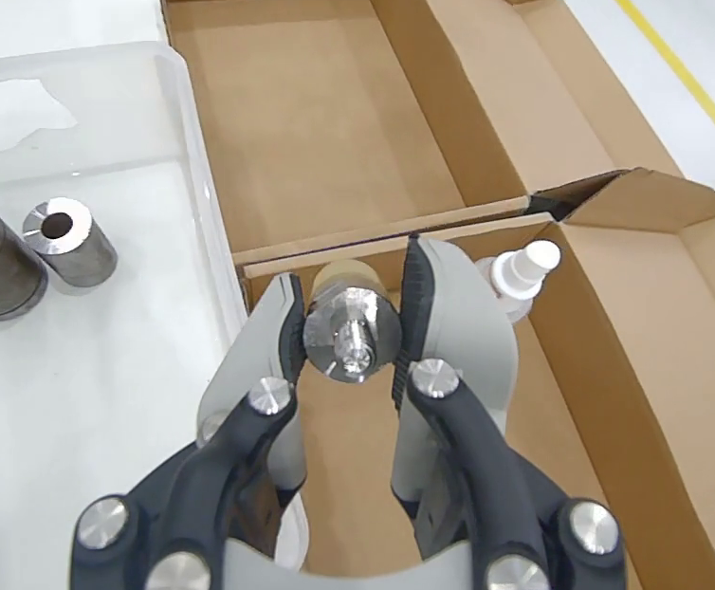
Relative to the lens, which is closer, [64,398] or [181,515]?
[181,515]

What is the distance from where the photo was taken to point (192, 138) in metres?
0.25

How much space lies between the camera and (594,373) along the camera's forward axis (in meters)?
0.30

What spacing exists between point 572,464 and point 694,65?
201.2 cm

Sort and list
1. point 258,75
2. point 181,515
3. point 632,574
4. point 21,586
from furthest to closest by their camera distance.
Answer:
1. point 258,75
2. point 632,574
3. point 21,586
4. point 181,515

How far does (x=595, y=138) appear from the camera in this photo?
0.45 meters

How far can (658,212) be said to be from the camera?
355 mm

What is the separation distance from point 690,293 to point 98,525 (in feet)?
1.45

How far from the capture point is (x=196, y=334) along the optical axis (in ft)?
1.01

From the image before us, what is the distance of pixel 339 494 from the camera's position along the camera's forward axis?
0.28 metres

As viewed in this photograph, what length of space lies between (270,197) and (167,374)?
149 mm

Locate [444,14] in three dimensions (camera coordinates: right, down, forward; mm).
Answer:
(73, -244, 376)

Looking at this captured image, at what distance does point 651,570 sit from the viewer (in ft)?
0.92

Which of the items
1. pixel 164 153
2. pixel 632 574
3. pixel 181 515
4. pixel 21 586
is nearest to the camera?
pixel 181 515

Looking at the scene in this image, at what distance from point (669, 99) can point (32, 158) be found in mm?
1859

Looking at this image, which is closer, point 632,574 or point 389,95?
point 632,574

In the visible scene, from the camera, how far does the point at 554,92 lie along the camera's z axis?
44.5 cm

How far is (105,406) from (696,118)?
1919 mm

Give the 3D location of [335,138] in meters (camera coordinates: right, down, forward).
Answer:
(-0.022, -0.134, 0.384)

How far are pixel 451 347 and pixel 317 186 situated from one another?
0.941ft

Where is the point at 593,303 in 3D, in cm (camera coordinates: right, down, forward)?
(15.3, 0.5, 29.1)

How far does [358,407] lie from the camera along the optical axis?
0.30 meters

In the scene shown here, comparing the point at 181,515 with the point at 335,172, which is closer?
the point at 181,515
